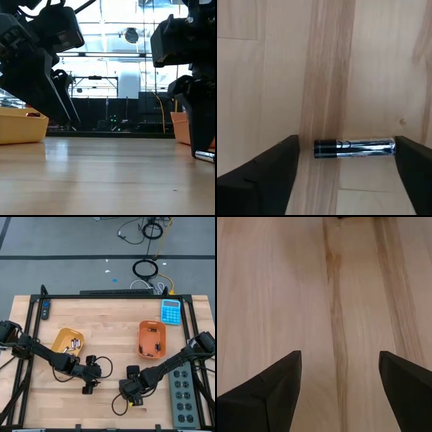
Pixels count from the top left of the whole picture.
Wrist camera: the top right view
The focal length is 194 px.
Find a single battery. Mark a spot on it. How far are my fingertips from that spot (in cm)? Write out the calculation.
Where the fingertips would meet: at (349, 141), depth ≈ 10.9 cm
Single battery: at (354, 148), depth ≈ 9.9 cm
Forward = object depth - fingertip depth = 9.9 - 10.9 = -1.0 cm
Right of the fingertips ≈ 0.2 cm
Down from the fingertips ≈ 0.2 cm
Total distance = sqrt(forward^2 + right^2 + down^2) = sqrt((-1.0)^2 + 0.2^2 + 0.2^2) = 1.0 cm
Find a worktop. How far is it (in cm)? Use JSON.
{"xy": [227, 89], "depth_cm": 9.8}
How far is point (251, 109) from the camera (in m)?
0.100
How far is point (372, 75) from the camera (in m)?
0.098
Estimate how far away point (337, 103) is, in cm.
10.0
